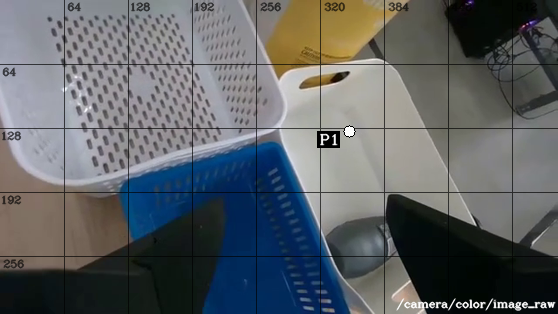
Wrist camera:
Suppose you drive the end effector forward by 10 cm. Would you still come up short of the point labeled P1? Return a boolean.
True
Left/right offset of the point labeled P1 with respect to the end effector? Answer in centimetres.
Right: 6 cm.
